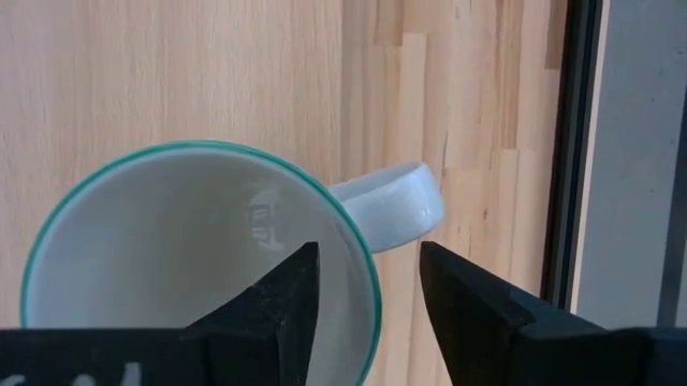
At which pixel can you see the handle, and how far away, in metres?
(397, 204), 0.123 metres

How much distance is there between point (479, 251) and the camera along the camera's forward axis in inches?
13.76

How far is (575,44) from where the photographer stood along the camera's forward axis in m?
0.325

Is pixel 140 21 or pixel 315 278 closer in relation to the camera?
pixel 315 278

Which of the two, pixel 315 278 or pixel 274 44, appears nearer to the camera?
pixel 315 278

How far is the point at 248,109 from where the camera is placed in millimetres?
323

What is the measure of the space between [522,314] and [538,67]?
347 millimetres

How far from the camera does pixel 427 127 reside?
0.333 m

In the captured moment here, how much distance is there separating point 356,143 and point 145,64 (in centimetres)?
20.6

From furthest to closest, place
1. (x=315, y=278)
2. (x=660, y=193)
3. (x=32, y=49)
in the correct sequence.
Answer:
(x=660, y=193)
(x=32, y=49)
(x=315, y=278)

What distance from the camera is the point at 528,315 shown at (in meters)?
0.061

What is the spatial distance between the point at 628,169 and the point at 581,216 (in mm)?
1239

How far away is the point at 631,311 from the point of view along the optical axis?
133.4 centimetres

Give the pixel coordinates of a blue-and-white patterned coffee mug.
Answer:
[193,247]

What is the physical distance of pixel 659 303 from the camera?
1341mm

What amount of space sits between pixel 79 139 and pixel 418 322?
369 mm

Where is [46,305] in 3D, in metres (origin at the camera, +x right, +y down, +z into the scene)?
(-0.078, 0.028, 0.091)

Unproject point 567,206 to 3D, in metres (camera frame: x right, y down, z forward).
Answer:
(0.218, 0.008, 0.331)

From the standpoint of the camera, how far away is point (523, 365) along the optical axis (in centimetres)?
5.7
